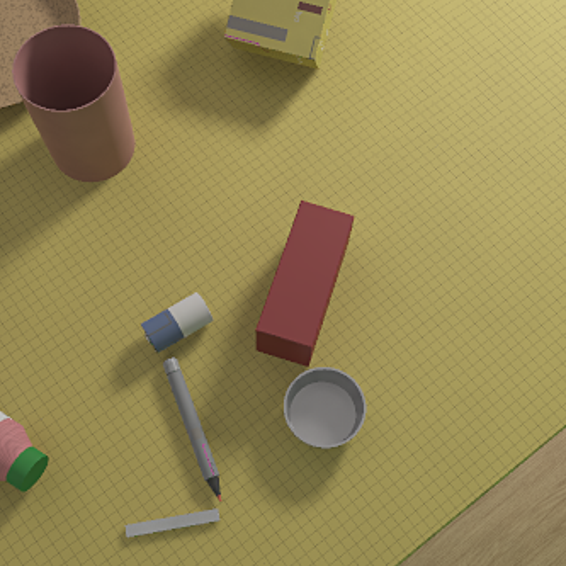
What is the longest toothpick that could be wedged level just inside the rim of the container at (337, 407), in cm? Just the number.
5.7
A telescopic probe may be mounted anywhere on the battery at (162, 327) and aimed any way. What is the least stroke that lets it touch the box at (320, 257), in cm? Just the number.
3.8
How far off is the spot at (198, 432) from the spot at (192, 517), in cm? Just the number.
6.1
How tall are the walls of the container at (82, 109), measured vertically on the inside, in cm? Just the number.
10.4
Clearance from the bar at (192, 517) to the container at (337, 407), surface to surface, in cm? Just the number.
7.7
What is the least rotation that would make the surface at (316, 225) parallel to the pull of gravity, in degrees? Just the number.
90
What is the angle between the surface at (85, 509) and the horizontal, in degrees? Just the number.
0
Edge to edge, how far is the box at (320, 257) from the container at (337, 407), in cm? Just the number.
0.8
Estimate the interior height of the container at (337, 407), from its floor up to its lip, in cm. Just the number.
2.3
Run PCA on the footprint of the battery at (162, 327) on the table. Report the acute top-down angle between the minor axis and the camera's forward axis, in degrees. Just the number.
32
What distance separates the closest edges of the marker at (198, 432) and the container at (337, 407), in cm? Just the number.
6.0
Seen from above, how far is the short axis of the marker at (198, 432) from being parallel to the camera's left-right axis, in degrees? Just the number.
25
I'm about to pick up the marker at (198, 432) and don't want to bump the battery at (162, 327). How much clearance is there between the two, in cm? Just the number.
0.8
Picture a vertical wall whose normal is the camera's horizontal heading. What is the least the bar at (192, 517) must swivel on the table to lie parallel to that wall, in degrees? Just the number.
10
